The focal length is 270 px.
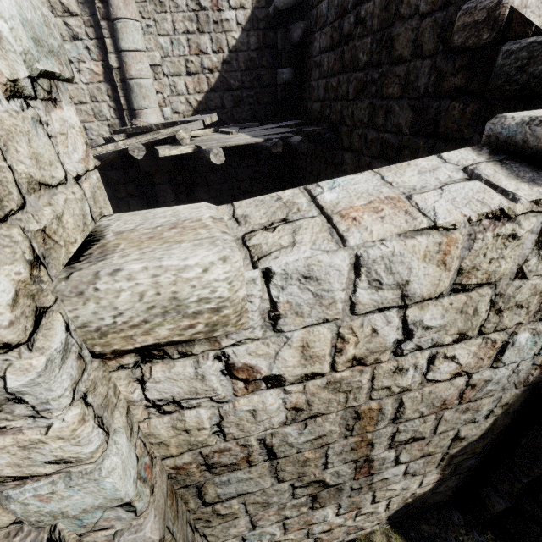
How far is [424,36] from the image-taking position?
3.69 metres

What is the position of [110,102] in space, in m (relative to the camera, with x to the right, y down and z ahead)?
(-4.83, -5.08, 8.15)

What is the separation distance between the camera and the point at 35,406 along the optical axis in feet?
3.06

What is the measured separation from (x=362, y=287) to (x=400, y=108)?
419 centimetres

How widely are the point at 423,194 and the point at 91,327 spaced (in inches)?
70.4

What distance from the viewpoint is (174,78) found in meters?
8.22

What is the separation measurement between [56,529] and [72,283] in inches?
49.4

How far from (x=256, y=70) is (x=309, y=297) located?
9676mm

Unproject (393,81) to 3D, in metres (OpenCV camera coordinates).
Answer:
(1.97, -3.05, 4.37)

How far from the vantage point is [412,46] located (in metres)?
3.90

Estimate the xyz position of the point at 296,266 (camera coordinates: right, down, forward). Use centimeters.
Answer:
(12, -2, 130)

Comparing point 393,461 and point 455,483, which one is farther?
point 455,483

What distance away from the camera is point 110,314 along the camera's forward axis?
3.68 ft

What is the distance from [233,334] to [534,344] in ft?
8.33

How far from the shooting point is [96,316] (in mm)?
1113

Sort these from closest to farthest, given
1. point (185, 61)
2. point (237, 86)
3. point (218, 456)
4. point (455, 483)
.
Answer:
1. point (218, 456)
2. point (455, 483)
3. point (185, 61)
4. point (237, 86)

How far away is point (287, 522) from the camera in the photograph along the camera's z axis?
10.0ft

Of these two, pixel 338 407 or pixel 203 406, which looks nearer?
pixel 203 406

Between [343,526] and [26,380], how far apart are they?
14.7 ft

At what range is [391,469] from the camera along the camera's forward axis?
296cm

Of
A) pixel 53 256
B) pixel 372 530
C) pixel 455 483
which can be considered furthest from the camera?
pixel 372 530

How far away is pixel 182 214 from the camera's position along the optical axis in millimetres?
1546
